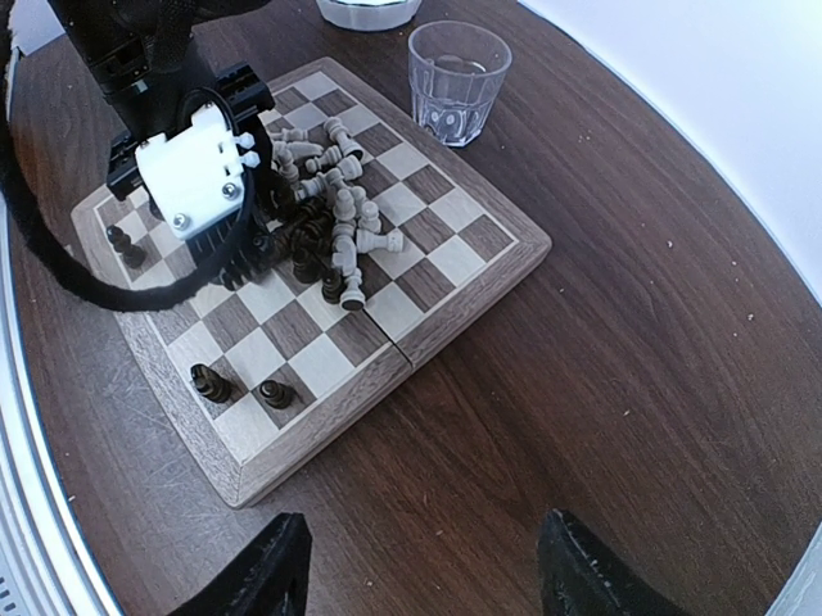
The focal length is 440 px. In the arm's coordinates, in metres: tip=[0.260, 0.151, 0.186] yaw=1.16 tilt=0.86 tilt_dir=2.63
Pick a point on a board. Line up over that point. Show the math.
Board: at (472, 244)
Where the gripper would land: (391, 512)
Offset right in the picture ≈ 0.054 m
Offset up in the picture ≈ 0.179 m
Picture right, in the arm's axes = (cos(yaw), sin(yaw)) = (cos(1.16), sin(1.16)) = (0.399, 0.917)
Picture up, in the arm's axes = (-sin(yaw), cos(yaw)) = (-0.917, 0.399)
Move = offset right × picture right + offset up × picture up = 0.054 × (0.399, 0.917) + 0.179 × (-0.917, 0.399) = (-0.143, 0.121) m
Goal = tip + move = (0.260, 0.151) + (-0.143, 0.121) = (0.117, 0.272) m
Length of the move = √((-0.143)² + 0.121²) = 0.187 m
Already lined up (within 0.02 m)? 0.187 ≥ 0.02, so no
